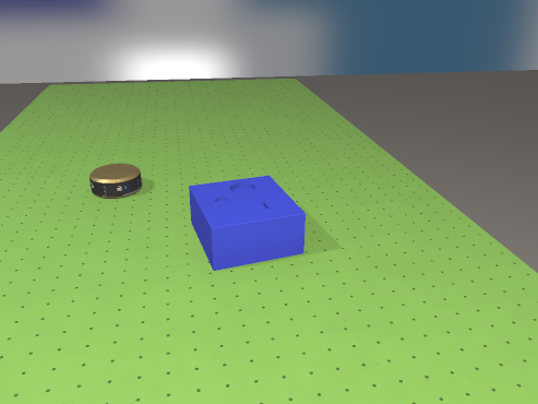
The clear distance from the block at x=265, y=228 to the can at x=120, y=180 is 15.1 centimeters.
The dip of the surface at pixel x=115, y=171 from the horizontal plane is 0 degrees.
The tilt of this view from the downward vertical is 65 degrees.
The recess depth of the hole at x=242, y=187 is 0.6 centimeters.
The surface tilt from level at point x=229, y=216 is 0 degrees.
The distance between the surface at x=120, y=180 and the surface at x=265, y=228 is 31.4 centimeters.
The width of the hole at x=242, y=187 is 3.7 centimeters.
